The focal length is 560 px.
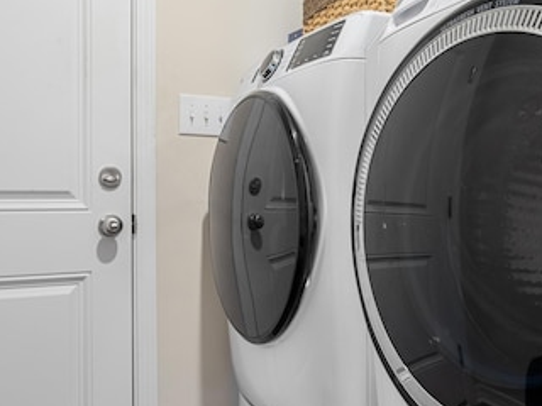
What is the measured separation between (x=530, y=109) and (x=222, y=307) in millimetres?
1056

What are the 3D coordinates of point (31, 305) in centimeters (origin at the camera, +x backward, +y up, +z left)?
(-142, -26, 59)

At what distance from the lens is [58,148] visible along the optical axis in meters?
1.45

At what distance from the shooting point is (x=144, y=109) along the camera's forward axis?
152 centimetres

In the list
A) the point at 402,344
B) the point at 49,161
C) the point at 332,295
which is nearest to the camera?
the point at 402,344

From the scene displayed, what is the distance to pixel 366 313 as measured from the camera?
77 cm

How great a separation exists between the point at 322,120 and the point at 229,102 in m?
0.68

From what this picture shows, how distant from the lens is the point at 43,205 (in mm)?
1437

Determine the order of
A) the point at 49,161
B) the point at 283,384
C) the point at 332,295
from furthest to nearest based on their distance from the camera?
1. the point at 49,161
2. the point at 283,384
3. the point at 332,295

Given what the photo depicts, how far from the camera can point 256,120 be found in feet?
3.87

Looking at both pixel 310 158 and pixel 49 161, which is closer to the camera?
pixel 310 158

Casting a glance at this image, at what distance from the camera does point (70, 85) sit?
147 centimetres

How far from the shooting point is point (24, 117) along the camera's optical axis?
1426 millimetres

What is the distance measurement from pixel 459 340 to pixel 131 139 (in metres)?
1.12

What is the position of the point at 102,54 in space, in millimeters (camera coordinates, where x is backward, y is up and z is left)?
(-1494, 388, 438)

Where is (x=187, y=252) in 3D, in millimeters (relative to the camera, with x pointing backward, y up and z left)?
(-1566, -140, 230)

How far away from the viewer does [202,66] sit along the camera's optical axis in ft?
5.22

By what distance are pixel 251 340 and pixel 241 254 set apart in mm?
189

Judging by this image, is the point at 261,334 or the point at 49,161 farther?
the point at 49,161

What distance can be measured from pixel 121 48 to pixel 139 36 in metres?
0.06

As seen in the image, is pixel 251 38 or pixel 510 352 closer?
pixel 510 352

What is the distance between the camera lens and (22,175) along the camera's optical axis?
1.42m

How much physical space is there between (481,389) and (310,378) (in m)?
0.47
